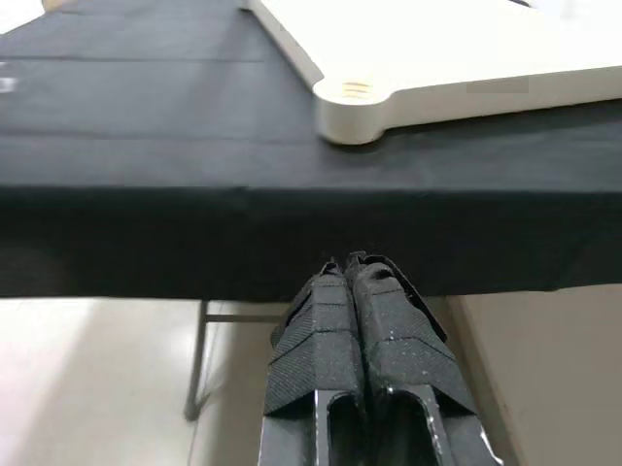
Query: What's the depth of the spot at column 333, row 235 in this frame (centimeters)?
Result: Depth: 26.6 centimeters.
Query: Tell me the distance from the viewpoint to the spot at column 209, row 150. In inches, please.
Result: Roughly 10.6 inches.
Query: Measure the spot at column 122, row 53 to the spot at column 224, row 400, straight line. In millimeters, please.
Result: Around 689 millimeters.
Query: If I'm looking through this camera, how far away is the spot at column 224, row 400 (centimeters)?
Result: I'd say 83.4 centimeters.
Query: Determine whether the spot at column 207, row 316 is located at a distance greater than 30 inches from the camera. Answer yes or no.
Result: yes
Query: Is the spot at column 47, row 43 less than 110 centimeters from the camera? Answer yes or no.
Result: yes
